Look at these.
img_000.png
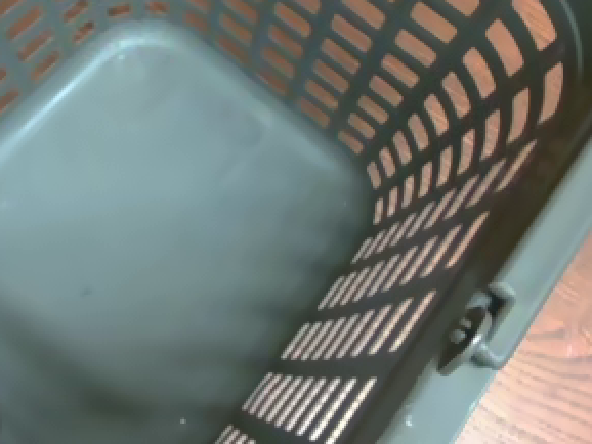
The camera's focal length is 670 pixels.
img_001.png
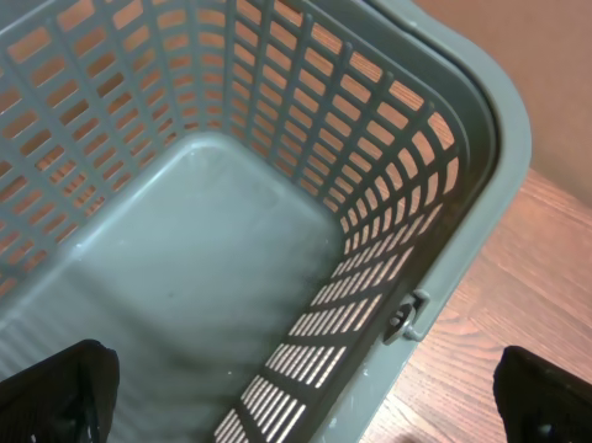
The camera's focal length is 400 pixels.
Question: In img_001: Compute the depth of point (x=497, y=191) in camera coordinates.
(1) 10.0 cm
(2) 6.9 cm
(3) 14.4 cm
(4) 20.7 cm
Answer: 4

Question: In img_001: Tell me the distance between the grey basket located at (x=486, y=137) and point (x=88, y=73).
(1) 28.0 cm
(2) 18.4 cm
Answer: 1

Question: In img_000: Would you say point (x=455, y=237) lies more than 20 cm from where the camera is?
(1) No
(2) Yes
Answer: 2

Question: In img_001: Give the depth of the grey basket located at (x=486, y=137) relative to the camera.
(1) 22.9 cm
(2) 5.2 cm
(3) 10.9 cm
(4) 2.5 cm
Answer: 1

